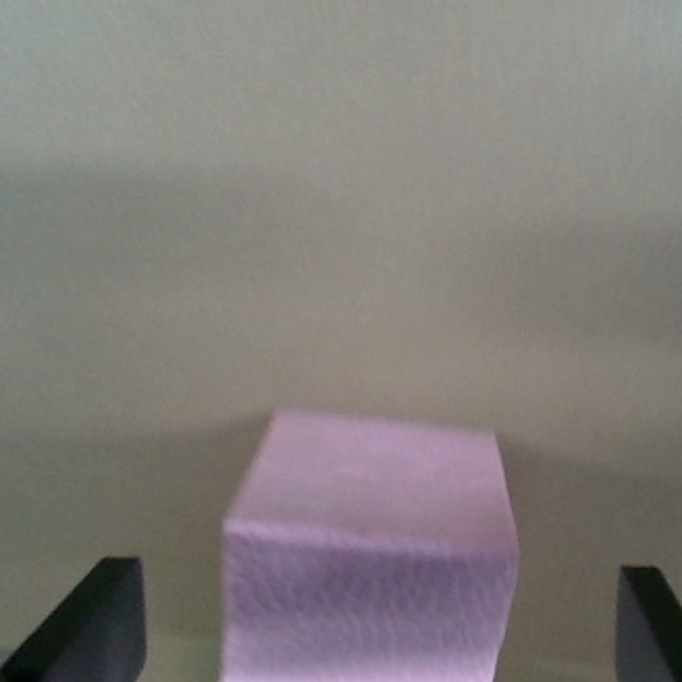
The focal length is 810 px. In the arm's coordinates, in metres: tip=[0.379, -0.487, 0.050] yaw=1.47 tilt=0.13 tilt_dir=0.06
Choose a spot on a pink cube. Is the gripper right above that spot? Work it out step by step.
Pink cube: pixel (366, 593)
Where the gripper would land: (382, 606)
Offset right in the picture ≈ -0.002 m
Offset up in the picture ≈ 0.005 m
Picture right, in the arm's axes = (cos(yaw), sin(yaw)) = (cos(1.47), sin(1.47)) = (0.101, 0.995)
Picture up, in the arm's axes = (-sin(yaw), cos(yaw)) = (-0.995, 0.101)
Move = offset right × picture right + offset up × picture up = -0.002 × (0.101, 0.995) + 0.005 × (-0.995, 0.101) = (-0.005, -0.001) m
New position = tip + move = (0.379, -0.487) + (-0.005, -0.001) = (0.374, -0.488) m
Length of the move = √((-0.005)² + (-0.001)²) = 0.005 m
Lined up (within 0.02 m)? 0.005 < 0.02, so yes
